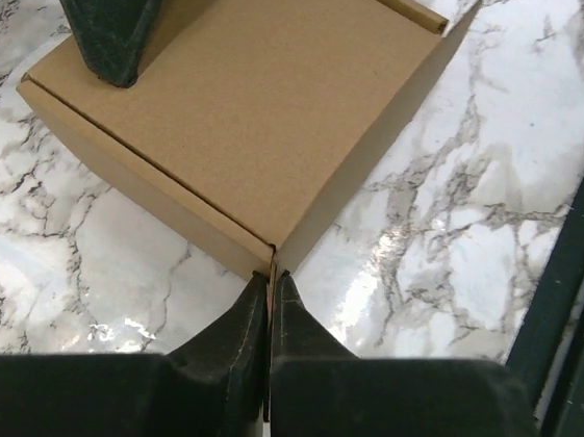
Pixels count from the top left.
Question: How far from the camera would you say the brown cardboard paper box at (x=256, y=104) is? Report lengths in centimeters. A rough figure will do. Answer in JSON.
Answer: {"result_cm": 13}

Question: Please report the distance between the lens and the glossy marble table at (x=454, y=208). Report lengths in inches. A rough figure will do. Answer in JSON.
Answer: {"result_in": 9}

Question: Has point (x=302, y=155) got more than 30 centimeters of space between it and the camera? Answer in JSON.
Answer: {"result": false}

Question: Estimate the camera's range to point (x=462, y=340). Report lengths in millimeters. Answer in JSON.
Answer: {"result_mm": 198}

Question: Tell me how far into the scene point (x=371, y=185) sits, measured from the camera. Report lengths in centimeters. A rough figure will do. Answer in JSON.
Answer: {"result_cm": 21}

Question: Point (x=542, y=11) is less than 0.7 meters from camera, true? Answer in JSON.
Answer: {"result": true}

